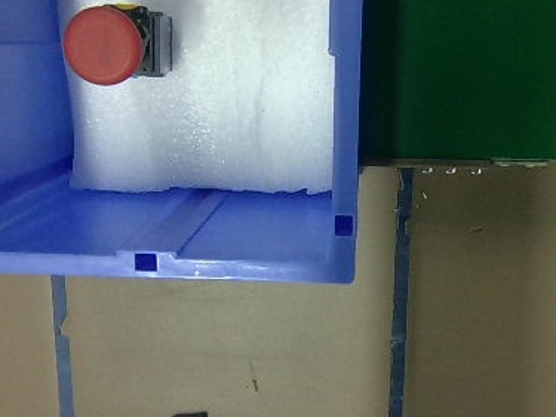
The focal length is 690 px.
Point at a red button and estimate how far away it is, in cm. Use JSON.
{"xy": [101, 36], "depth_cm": 33.8}
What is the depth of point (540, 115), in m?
0.382
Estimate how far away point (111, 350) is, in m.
0.492
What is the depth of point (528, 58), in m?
0.376
